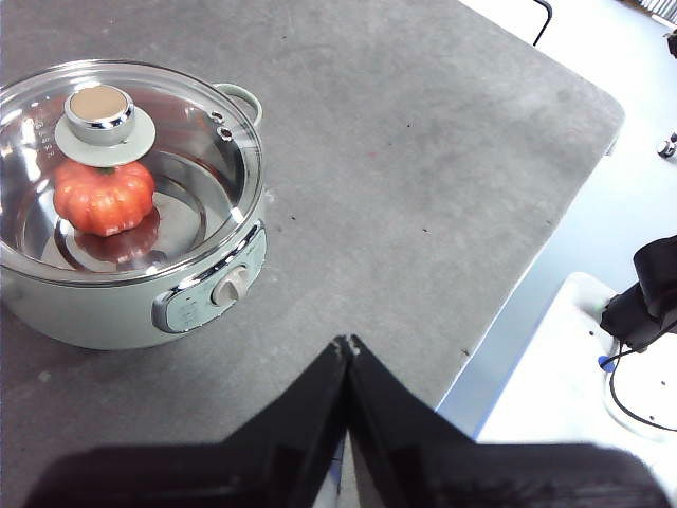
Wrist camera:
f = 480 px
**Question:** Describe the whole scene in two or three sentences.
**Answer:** A grey, slightly speckled table fills most of the view, with a pale green pot at the left that has a glass lid and a dial on its front. A small red-orange pumpkin is visible through the lid. Black gripper fingers show at the bottom, and a white surface with a dark object and a cable lies beyond the table on the right.

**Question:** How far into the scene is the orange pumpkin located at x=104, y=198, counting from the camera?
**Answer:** approximately 41.4 cm

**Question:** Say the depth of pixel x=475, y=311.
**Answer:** approximately 54.8 cm

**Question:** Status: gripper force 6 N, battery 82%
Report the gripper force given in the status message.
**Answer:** 6 N

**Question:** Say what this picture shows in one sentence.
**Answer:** A pale green pot with a clear lid sits on a grey tabletop with a small red-orange pumpkin inside it, and dark gripper fingers reach in from the bottom edge.

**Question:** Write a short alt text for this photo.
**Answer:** A toy-like pumpkin inside a lidded, pale green pot on a grey table.

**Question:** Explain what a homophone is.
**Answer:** A homophone is a word that sounds the same as another word but has a different meaning, such as "flour" and "flower".

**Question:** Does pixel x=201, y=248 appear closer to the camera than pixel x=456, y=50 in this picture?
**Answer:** yes

